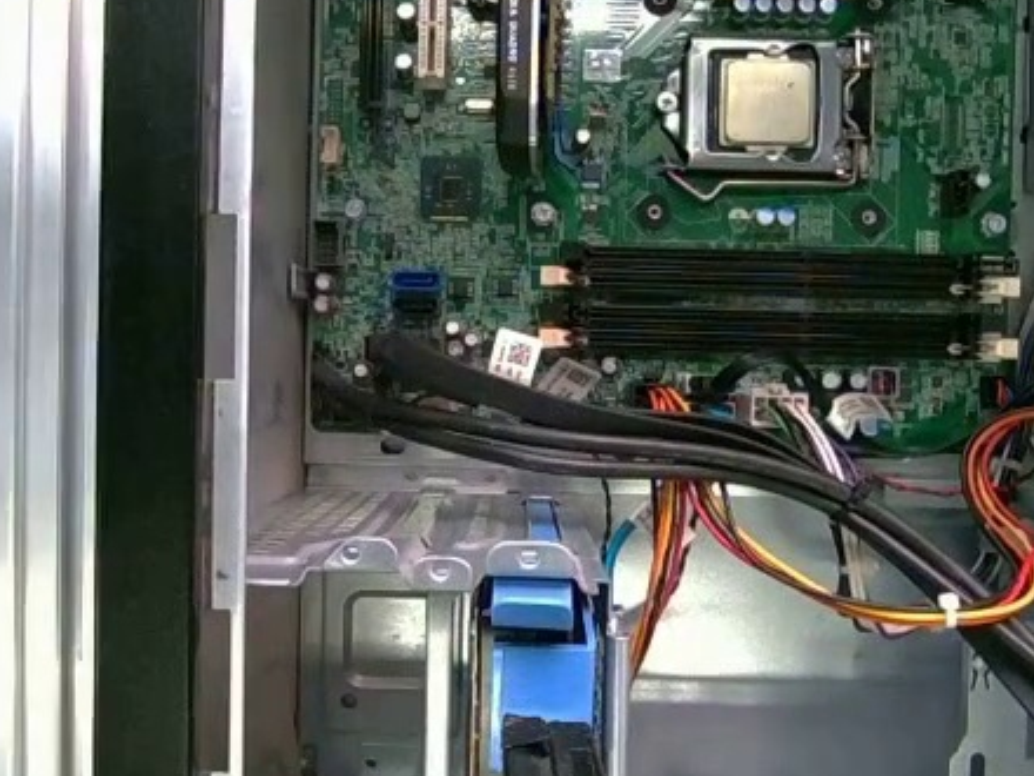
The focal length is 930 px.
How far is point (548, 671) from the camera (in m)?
0.188
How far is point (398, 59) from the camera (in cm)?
31.6
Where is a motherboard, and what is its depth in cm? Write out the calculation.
Location: (673, 74)
Edge pixels: (316, 121), (1016, 133)
Size in pixels = sqrt((1016 - 316)^2 + (133 - 121)^2) = 700 px
Actual size: about 24.5 cm
Depth = focal length * actual size / size in pixels = 930 * 24.5 / 700 = 32.5 cm
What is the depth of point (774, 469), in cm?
26.2
